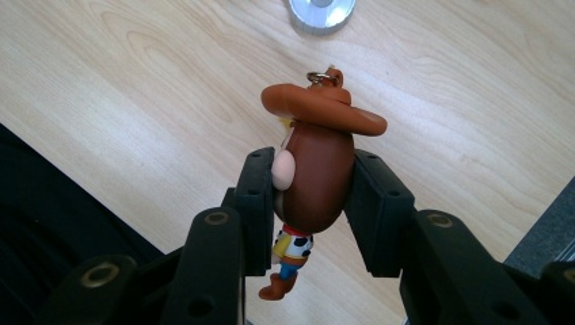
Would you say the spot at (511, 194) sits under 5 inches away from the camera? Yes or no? No
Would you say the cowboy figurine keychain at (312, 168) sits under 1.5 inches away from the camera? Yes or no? No
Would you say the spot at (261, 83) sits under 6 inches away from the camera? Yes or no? No
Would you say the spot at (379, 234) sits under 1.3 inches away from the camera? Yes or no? No
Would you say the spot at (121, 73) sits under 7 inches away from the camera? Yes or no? No
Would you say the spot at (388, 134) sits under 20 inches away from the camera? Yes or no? Yes
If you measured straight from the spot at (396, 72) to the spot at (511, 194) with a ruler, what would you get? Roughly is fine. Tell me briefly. Somewhere around 6 inches.
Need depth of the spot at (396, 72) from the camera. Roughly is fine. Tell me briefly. The camera is 11 inches from the spot at (396, 72).
